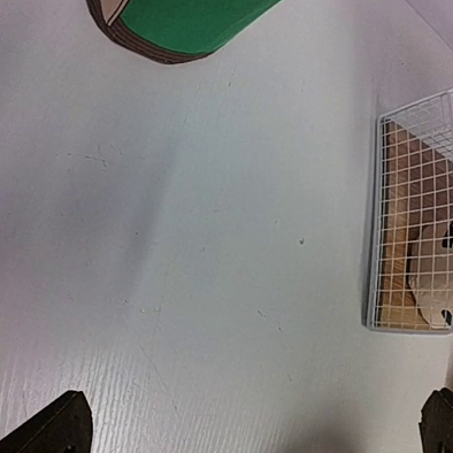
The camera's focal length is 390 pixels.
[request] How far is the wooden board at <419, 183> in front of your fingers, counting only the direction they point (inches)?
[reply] Approximately 11.0 inches.
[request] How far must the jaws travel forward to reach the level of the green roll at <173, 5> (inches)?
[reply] Approximately 5.8 inches.
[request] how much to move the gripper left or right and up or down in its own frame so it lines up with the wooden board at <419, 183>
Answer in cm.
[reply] Right: 15.6 centimeters and down: 3.6 centimeters.
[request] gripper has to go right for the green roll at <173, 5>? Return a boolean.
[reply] False
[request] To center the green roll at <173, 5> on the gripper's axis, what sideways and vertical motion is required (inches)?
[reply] Left: 1.7 inches and up: 4.3 inches.
